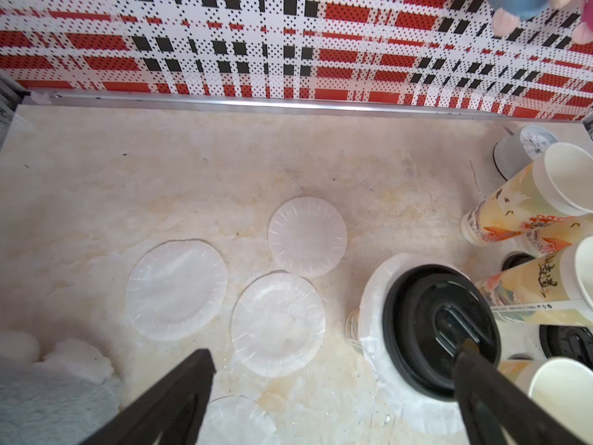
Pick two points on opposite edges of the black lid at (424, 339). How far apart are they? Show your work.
True size ≈ 8.1 cm
Opposite edges: (394, 364), (480, 294)
Size in the image = √((480 - 394)² + (364 - 294)²) = 111 px
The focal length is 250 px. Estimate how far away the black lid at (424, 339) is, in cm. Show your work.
Depth = focal length × true size / size in the image = 250 × 8.1 / 111 = 18.2 cm
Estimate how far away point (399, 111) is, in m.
0.525
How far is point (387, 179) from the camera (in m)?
0.447
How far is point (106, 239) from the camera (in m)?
0.330
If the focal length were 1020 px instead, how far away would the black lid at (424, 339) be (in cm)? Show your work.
Depth = focal length × true size / size in the image = 1020 × 8.1 / 111 = 74.4 cm
